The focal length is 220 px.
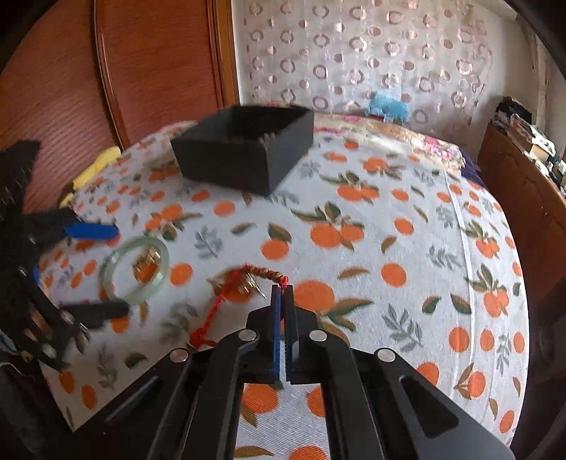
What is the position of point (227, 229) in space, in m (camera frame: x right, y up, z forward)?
(-0.047, 0.008, 0.185)

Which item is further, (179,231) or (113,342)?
(179,231)

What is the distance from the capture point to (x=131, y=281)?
0.497 feet

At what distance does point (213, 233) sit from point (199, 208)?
4.2cm

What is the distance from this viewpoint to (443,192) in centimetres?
21.2

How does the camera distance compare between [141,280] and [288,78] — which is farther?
[288,78]

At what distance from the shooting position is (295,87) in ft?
5.659

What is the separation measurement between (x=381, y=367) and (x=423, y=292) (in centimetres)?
10.3

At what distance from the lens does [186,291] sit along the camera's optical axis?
146 millimetres

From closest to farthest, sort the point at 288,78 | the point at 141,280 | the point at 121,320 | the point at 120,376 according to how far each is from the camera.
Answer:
the point at 120,376 → the point at 121,320 → the point at 141,280 → the point at 288,78

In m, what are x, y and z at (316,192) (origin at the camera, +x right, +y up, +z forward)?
(0.034, 0.046, 0.212)

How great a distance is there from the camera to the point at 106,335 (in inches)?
4.63

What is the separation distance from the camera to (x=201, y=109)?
1.038 meters

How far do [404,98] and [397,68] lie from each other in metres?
0.284

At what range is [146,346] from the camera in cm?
11.7

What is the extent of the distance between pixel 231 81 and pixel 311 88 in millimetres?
822

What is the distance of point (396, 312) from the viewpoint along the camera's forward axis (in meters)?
0.128

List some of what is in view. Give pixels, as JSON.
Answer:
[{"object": "wooden headboard", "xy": [142, 71]}, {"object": "yellow cloth", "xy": [92, 170]}]
